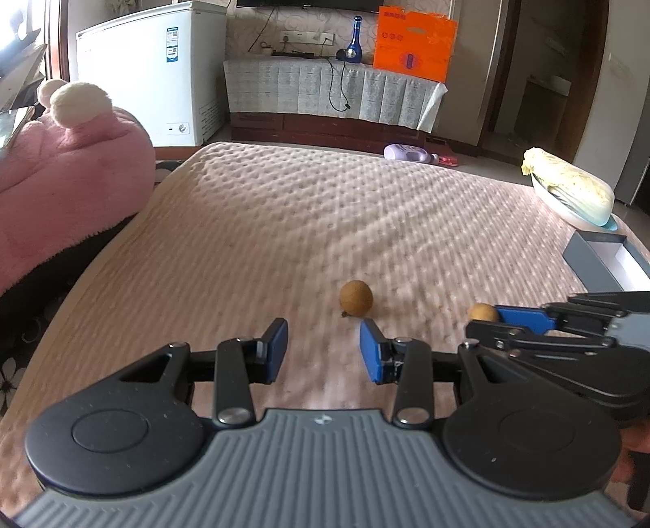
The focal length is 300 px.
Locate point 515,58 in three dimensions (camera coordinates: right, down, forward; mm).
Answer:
(2133, -2197, 2359)

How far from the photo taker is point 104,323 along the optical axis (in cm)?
18.1

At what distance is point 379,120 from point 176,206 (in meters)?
1.52

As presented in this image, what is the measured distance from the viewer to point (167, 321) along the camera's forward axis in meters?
0.20

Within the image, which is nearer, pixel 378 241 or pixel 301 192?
pixel 378 241

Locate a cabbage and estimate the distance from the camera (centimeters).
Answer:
(569, 183), 38.6 centimeters

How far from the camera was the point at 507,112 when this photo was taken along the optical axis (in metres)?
2.79

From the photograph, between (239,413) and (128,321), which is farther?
(128,321)

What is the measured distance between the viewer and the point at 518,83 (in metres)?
2.54

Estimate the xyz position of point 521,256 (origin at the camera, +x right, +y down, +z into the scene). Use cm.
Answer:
(22.9, 0.2, 30.1)

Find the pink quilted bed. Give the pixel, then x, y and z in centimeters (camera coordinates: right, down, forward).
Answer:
(284, 228), at (-3.9, -2.6, 29.1)

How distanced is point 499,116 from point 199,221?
3681mm

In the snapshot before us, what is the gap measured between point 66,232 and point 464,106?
7.382 ft

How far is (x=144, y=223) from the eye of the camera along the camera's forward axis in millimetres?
268

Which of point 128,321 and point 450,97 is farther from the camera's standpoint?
point 450,97

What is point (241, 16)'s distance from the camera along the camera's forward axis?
4.892ft

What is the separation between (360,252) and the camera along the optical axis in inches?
10.81

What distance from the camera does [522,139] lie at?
2.75 m

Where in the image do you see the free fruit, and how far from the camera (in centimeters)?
[356, 297], 21.3 centimeters

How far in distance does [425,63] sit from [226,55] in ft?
4.21
